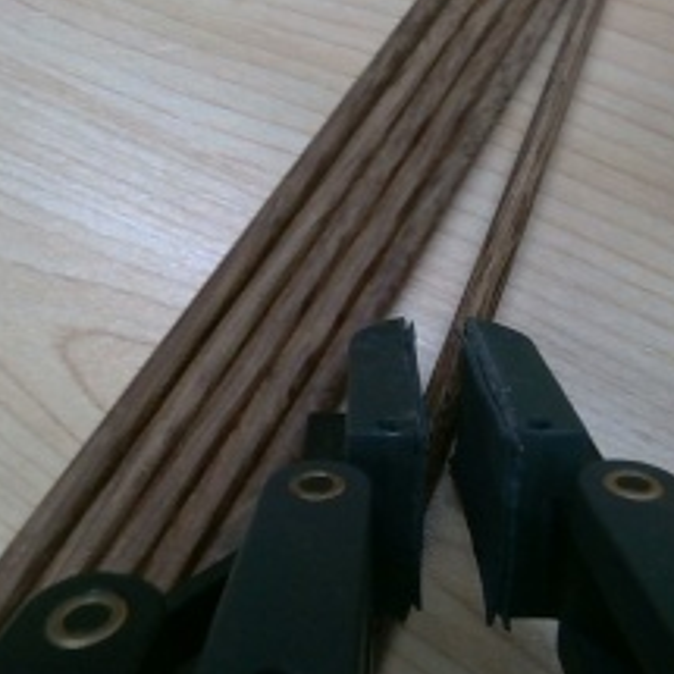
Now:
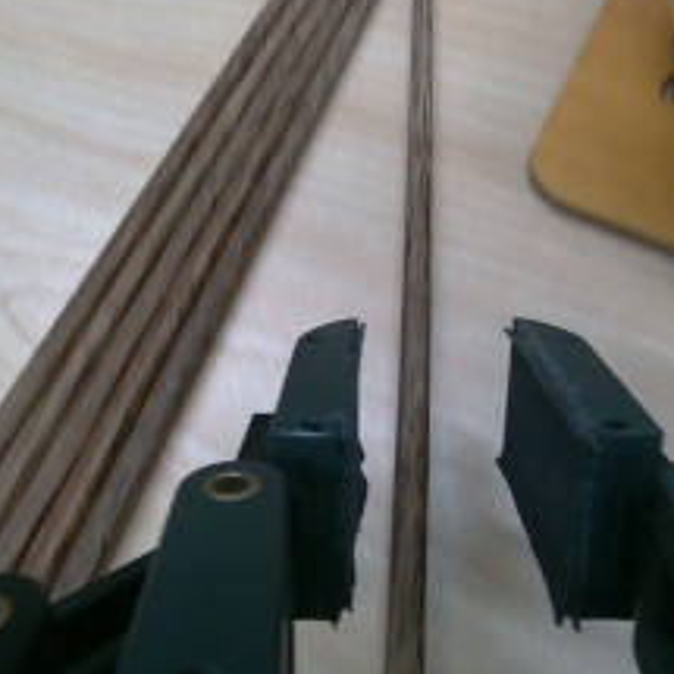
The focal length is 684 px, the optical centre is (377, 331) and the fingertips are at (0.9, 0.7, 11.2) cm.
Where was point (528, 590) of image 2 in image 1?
out of view
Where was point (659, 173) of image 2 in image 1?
out of view
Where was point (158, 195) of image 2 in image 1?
[271, 230]
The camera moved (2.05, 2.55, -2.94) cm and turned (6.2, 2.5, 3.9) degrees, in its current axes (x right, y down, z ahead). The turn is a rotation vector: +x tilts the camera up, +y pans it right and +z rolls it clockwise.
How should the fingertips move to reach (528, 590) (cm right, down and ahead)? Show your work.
Match in image 1: out of view, so can't triangulate
Estimated depth ≈ 12.1 cm
Right of the camera = (x − centre x) × depth ÷ focal length = (528 − 377) × 12.1 ÷ 684 = 2.7 cm
Down from the camera = (y − centre y) × depth ÷ focal length = (590 − 331) × 12.1 ÷ 684 = 4.6 cm
Offset = (right, down, depth) − fingertips = (2.7, 4.6, 12.1) − (0.9, 0.7, 11.2) = (1.8, 3.9, 0.9) cm
If I closed now, would that point be between the fingertips? no
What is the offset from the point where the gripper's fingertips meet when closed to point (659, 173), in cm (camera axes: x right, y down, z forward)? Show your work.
Match in image 1: out of view, so can't triangulate
Estimated depth ≈ 15.4 cm
Right of the camera = (x − centre x) × depth ÷ focal length = (659 − 377) × 15.4 ÷ 684 = 6.3 cm
Down from the camera = (y − centre y) × depth ÷ focal length = (173 − 331) × 15.4 ÷ 684 = -3.6 cm
Offset = (right, down, depth) − fingertips = (6.3, -3.6, 15.4) − (0.9, 0.7, 11.2) = (5.4, -4.3, 4.2) cm
If I closed now, would that point be between the fingertips? no
